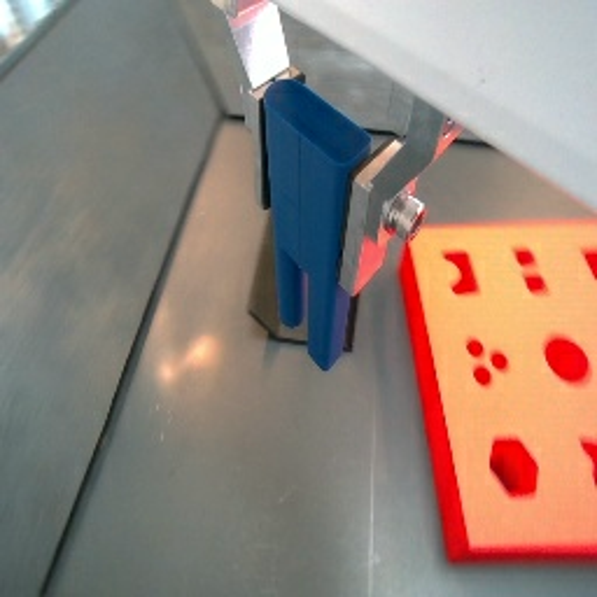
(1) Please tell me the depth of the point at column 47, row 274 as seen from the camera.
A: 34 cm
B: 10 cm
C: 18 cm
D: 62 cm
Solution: A
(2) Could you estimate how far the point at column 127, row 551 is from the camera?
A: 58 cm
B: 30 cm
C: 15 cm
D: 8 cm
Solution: B
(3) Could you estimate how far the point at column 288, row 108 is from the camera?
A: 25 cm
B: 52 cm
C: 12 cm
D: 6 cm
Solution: C
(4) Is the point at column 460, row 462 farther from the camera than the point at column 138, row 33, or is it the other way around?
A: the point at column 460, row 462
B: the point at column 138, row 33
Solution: B
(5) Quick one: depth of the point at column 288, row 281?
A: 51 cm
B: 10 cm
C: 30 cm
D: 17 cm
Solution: D
